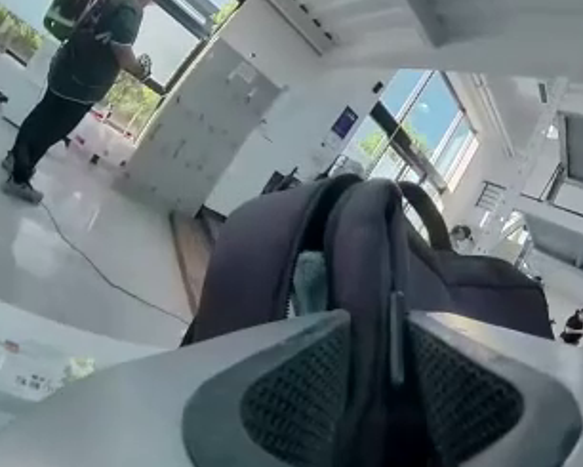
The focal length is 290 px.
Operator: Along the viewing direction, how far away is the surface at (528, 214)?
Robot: 71 cm
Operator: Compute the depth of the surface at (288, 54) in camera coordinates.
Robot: 326 cm
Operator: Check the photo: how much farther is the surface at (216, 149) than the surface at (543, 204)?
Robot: 248 cm
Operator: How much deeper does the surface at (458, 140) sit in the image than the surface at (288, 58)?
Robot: 197 cm
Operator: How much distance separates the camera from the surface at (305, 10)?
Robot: 299 cm
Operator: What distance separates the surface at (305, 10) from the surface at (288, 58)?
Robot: 66 cm
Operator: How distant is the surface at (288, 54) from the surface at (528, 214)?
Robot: 348 cm
